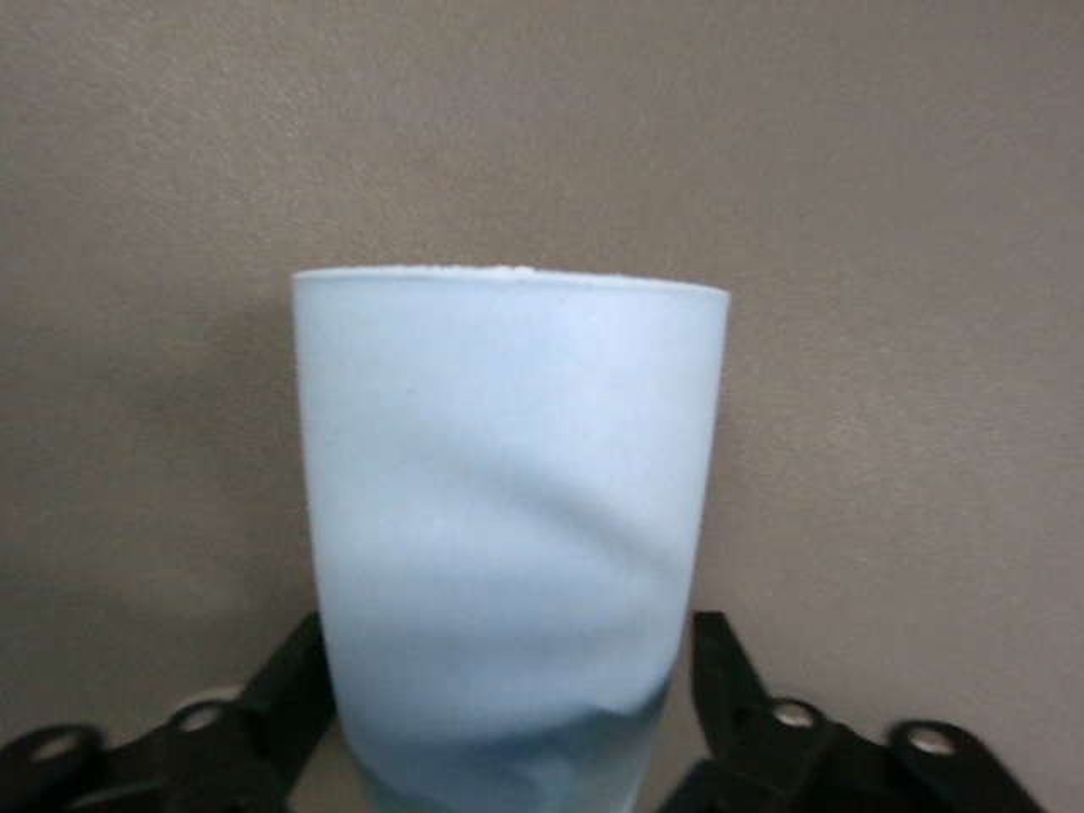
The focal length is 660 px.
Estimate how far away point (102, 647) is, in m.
0.155
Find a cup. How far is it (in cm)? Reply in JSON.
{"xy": [510, 422], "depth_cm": 9.0}
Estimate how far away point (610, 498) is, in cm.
9.8
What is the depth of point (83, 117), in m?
0.154
